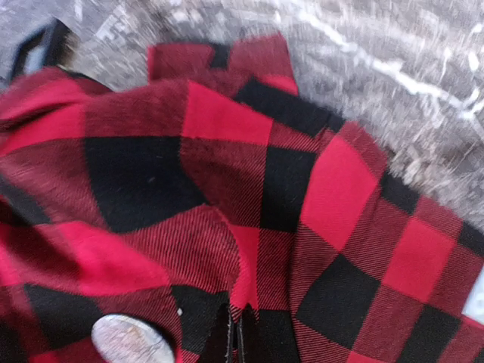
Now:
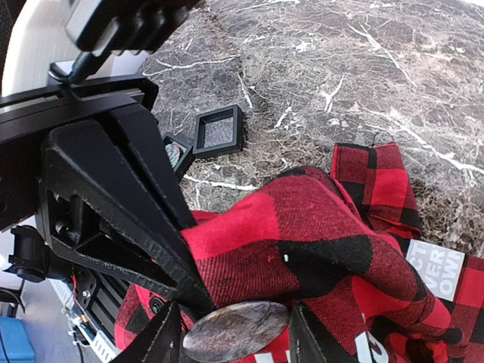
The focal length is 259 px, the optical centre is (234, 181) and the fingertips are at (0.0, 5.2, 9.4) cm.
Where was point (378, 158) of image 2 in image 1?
[233, 57]
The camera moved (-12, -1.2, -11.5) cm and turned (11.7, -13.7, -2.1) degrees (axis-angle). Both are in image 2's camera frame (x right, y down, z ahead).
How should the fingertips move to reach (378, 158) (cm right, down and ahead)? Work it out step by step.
In image 1: (233, 57)
Lens distortion: too large to triangulate
Depth by eye ≈ 24.4 cm
Right of the camera ≈ 15.2 cm
Down from the camera ≈ -2.5 cm
From the fingertips = (right, down, depth) - fingertips = (15.2, -2.5, 24.4) - (0.0, 5.2, 9.4) = (15.2, -7.7, 15.0) cm
If I closed now, would that point be between the fingertips? no
